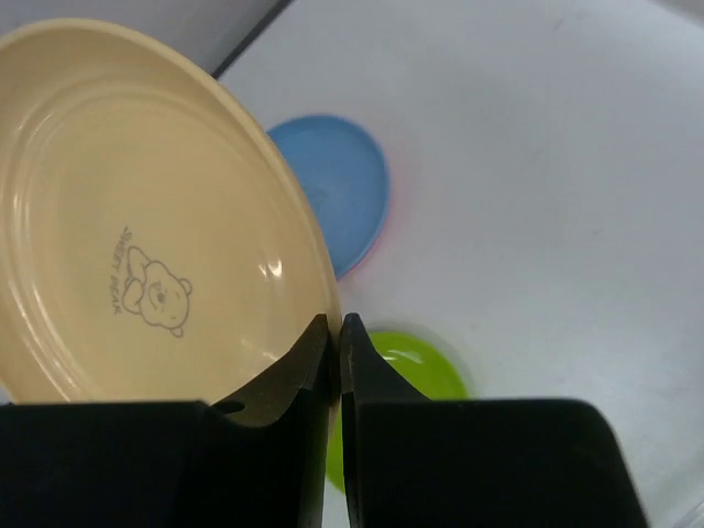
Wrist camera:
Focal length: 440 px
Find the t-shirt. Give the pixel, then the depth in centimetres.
No t-shirt in view, so I can't say.

Tell me if the spot at [569, 264] is beyond 93 cm from the camera.
Nope.

In this photo, does the blue plate lie less than 110 cm from the point the shot was taken from?
Yep.

What is the distance between the camera and the spot at [486, 146]? Round it. Reply in plain English.
The spot at [486, 146] sits about 43 cm away.

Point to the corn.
No corn in view, so I can't say.

Give the pixel coordinates of the cream-yellow plate.
[144, 220]

